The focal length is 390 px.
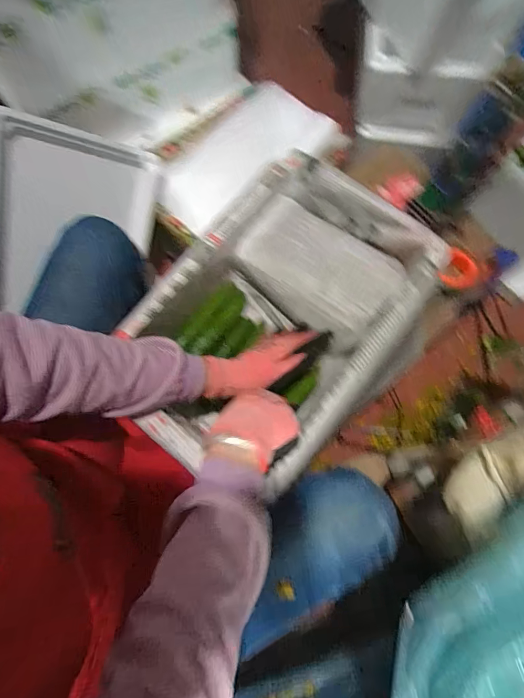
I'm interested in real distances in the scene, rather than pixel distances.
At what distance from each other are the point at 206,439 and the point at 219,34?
0.824 m

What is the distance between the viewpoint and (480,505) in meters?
0.402

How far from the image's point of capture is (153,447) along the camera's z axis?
601mm

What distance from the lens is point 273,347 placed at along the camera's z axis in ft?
1.719

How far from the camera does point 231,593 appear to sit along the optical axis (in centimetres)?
29.3

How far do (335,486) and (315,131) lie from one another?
80.2 centimetres

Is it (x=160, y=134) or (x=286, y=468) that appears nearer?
(x=286, y=468)

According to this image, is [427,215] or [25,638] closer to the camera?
[25,638]

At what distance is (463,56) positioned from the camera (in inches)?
31.82

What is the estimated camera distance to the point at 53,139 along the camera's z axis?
2.048 feet

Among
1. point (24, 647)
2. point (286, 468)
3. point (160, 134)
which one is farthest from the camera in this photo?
point (160, 134)

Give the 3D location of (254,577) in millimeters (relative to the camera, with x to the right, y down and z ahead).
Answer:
(-6, 182, 309)

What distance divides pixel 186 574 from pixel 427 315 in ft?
1.988

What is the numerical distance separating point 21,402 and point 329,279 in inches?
16.85

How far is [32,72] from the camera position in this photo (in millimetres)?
633

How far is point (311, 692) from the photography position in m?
0.486

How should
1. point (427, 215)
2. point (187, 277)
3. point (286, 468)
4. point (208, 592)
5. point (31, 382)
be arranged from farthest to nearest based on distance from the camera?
point (427, 215) → point (187, 277) → point (286, 468) → point (31, 382) → point (208, 592)

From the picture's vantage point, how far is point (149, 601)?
28.9 cm

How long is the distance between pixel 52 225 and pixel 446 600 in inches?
31.55

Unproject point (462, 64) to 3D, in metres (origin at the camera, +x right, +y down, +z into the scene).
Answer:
(0.423, -0.601, 0.816)

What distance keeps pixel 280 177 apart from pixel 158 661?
0.571 m

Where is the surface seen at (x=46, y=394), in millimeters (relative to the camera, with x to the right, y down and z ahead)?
(-197, 42, 355)

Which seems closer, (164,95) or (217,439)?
(217,439)
